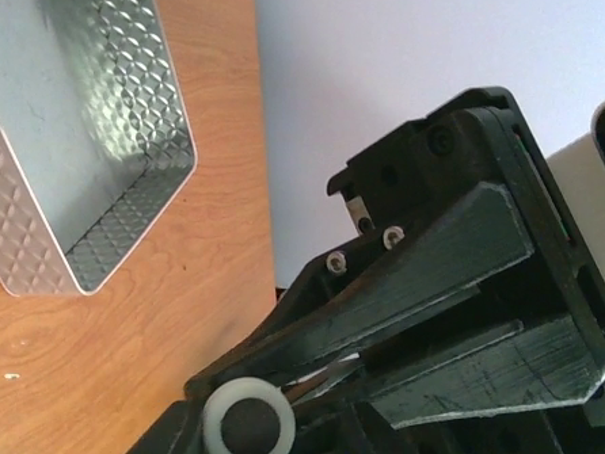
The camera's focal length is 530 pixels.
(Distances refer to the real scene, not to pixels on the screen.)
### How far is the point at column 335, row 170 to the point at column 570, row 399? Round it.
About 66 cm

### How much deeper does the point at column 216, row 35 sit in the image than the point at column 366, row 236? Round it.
About 42 cm

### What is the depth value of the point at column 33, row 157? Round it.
About 30 cm

